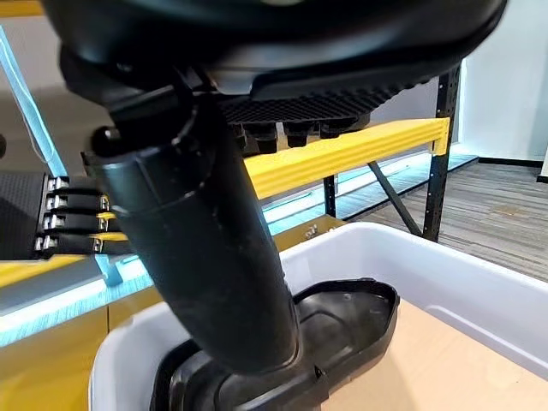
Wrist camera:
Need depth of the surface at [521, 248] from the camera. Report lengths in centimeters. 97.9
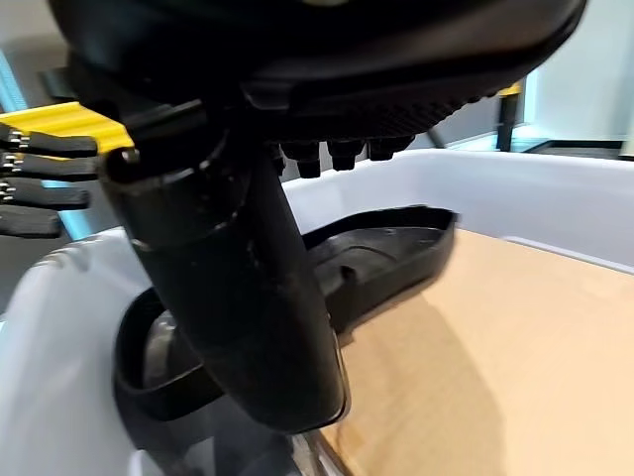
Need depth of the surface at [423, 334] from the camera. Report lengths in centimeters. 18.9
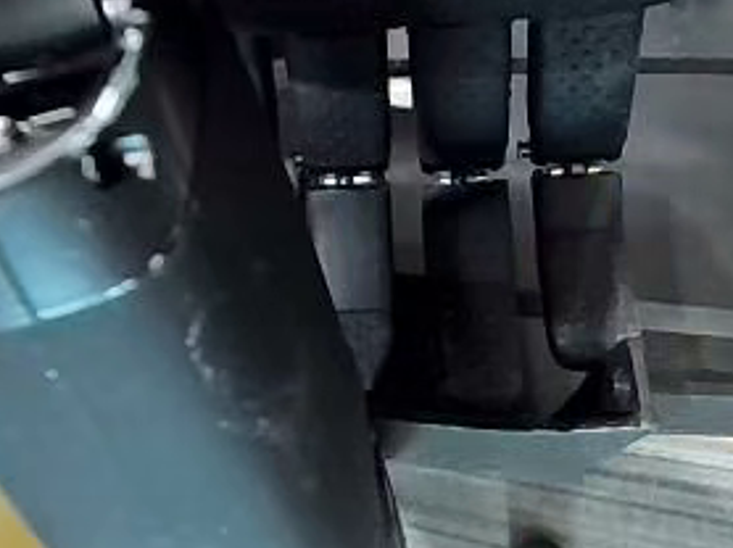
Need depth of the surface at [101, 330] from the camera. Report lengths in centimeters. 5.6
